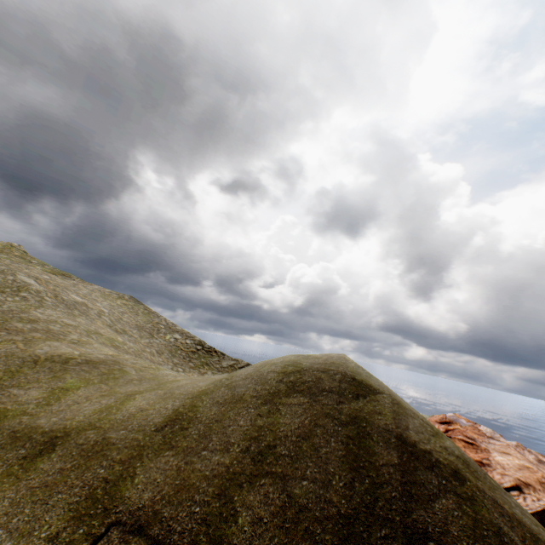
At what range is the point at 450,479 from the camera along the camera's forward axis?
7.91m

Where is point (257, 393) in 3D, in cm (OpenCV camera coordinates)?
(-58, 470, 1055)

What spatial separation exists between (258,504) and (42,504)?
5186 mm

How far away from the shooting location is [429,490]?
7.43 m

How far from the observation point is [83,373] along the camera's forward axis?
13.4 m

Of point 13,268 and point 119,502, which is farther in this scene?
point 13,268

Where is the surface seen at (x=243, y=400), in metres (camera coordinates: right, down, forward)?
(-1.07, 4.81, 10.22)

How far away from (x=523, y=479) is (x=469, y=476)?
1057 cm

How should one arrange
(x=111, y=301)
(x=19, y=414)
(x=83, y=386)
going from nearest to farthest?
(x=19, y=414), (x=83, y=386), (x=111, y=301)

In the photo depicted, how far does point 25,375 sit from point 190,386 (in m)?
7.39

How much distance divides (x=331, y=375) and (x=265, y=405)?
3115mm

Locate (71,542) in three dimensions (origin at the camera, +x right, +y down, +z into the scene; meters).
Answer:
(-4.30, 5.78, 5.85)

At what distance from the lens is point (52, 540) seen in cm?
584

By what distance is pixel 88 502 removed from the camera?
6.66m

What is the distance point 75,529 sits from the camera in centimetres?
607

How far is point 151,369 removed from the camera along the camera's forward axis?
16.5 meters

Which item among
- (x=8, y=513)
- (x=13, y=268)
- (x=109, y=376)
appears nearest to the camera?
(x=8, y=513)

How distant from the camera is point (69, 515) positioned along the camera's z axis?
6340 mm

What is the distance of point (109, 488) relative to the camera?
7.02 metres

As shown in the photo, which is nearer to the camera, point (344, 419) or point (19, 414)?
point (344, 419)

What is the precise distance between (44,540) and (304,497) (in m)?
5.77

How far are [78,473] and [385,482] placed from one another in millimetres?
8330

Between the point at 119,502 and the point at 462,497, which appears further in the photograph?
the point at 462,497
